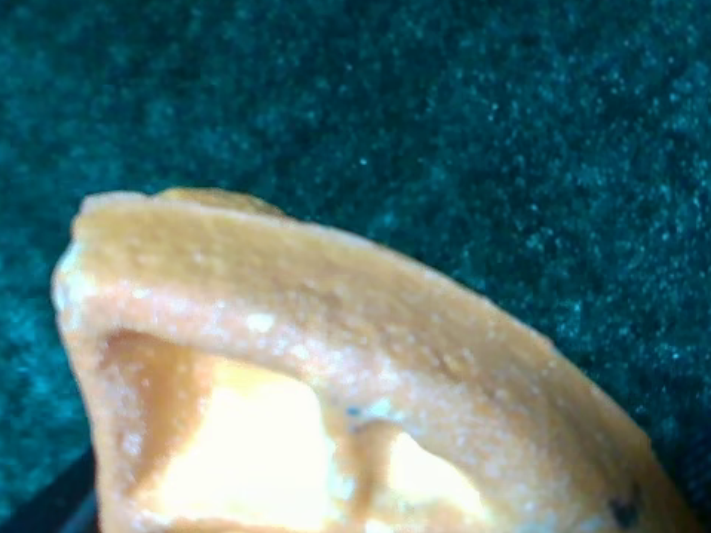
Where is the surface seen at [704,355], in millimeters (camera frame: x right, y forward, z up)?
(53, 136, -14)

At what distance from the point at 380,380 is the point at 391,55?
68mm

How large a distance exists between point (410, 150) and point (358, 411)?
0.063 meters

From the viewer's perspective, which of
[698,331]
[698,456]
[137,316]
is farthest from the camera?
[698,331]

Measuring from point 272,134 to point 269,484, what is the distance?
70 mm

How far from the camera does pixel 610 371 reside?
140 millimetres

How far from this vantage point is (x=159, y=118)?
147 mm

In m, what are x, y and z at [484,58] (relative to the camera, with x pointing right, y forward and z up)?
(0.019, 0.133, 0.031)

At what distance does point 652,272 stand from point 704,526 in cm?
4.3

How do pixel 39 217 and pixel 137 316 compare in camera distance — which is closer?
pixel 137 316

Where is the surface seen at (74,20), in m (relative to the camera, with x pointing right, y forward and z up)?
(-0.044, 0.146, 0.039)

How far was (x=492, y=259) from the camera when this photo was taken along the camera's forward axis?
0.140 metres

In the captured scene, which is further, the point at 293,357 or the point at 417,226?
the point at 417,226

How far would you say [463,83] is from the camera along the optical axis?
0.135 metres

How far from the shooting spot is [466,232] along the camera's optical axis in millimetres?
140

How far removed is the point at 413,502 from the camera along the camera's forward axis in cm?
8.7

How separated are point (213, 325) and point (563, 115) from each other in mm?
72

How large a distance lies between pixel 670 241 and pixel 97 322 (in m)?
0.087

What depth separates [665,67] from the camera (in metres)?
0.128

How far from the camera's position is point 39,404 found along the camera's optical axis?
0.164m

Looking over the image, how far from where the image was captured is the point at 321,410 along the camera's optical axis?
0.086 m

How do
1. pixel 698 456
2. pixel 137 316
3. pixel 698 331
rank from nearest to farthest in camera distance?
pixel 137 316 → pixel 698 456 → pixel 698 331
